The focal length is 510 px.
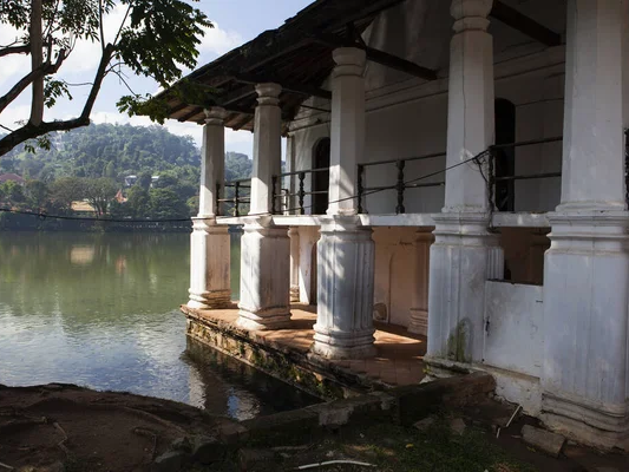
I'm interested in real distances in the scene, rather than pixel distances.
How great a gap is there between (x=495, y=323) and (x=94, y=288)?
21.1m

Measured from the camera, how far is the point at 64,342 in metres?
13.7

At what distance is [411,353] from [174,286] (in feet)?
58.4

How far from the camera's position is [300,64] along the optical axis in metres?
10.6

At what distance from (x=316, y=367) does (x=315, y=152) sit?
21.8 feet

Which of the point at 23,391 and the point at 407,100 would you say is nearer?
the point at 23,391

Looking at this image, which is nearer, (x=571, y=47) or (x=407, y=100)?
(x=571, y=47)

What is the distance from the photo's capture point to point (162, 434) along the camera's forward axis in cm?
491

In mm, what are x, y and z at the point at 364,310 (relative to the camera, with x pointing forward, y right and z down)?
(8519, 822, 1245)

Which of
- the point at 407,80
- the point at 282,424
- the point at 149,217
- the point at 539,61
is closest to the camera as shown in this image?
the point at 282,424

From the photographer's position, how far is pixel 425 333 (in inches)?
409

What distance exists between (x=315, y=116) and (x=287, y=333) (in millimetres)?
5922

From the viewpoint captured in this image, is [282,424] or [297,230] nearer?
[282,424]

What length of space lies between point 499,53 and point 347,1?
3.20m

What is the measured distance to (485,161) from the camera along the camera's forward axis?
619 cm

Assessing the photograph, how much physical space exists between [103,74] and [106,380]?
678cm

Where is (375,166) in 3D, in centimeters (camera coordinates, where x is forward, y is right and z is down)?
(1168, 140, -157)

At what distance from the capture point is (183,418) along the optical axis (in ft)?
19.4

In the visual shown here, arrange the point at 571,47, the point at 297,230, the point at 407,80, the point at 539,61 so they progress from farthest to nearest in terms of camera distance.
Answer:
the point at 297,230 → the point at 407,80 → the point at 539,61 → the point at 571,47

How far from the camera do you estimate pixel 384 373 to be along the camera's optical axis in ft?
24.9

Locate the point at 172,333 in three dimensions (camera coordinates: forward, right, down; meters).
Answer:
(14.71, -4.09, 2.81)

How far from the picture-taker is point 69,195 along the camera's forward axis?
62.2 meters

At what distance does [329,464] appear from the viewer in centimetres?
393
